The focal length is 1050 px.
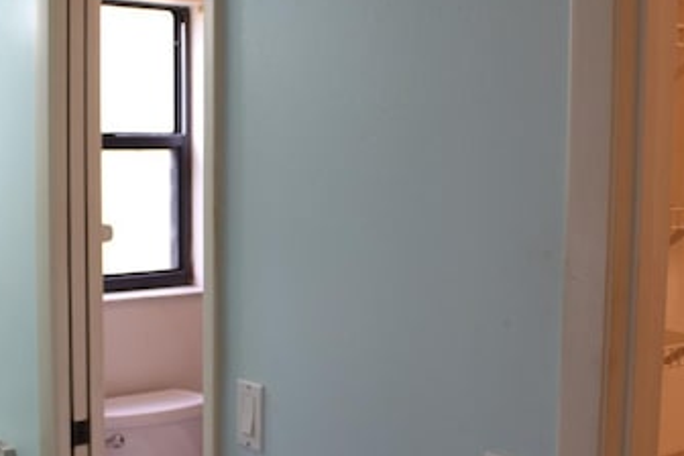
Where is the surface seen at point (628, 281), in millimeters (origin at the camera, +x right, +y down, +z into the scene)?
(327, 62, 1222)

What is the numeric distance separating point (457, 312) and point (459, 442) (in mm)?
169

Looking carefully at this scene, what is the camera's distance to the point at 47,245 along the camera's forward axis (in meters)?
2.25

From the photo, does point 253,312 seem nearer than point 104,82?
Yes

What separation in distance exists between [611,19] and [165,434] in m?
2.35

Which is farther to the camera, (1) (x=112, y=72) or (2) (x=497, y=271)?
(1) (x=112, y=72)

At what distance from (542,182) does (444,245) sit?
18 centimetres

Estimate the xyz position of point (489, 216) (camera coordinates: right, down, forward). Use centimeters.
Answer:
(18, -1, 131)

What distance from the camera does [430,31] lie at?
1.38 m

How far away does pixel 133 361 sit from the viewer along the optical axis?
335cm

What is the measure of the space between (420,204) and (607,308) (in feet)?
1.00

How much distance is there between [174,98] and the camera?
3.56 metres

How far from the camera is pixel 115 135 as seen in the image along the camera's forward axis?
3.41m

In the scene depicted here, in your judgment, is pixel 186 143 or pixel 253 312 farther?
pixel 186 143

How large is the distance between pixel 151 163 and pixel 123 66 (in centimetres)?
34

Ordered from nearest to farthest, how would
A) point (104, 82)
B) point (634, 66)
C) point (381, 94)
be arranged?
1. point (634, 66)
2. point (381, 94)
3. point (104, 82)

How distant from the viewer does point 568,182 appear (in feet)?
3.99

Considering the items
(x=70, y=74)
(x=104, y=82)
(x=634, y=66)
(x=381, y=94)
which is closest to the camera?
(x=634, y=66)

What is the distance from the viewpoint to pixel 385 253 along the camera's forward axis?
1456mm

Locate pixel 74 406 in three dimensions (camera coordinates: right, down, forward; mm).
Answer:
(-599, 399, 2310)

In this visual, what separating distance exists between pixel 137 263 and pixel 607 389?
99.5 inches

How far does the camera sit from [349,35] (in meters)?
1.50

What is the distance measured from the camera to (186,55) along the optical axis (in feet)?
11.6
